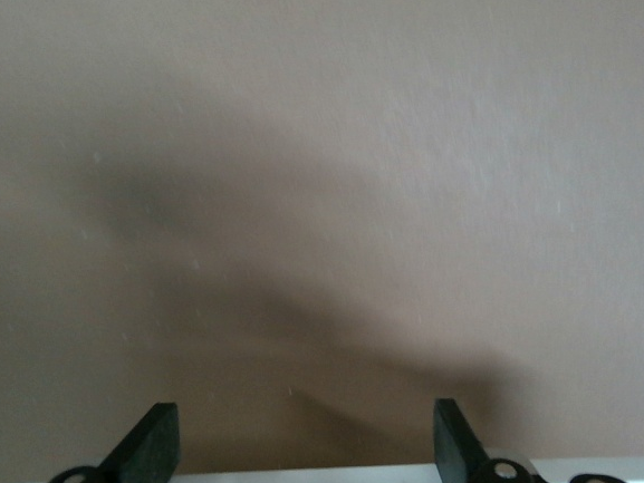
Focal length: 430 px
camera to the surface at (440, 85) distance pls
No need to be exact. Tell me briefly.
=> 18 cm or so.
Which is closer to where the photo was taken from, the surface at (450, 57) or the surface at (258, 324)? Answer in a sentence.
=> The surface at (450, 57) sits closer.
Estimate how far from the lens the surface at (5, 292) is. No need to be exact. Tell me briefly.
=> 21 cm.
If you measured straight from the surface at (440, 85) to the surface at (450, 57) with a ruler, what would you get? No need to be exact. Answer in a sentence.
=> That's roughly 1 cm.
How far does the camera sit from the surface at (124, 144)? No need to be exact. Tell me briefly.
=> About 19 cm from the camera.
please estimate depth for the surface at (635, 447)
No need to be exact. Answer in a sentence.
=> Its depth is about 21 cm.
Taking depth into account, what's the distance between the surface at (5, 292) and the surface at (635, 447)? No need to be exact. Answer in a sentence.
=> My estimate is 32 cm.
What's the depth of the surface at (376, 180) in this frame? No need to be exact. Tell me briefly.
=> Maybe 19 cm.
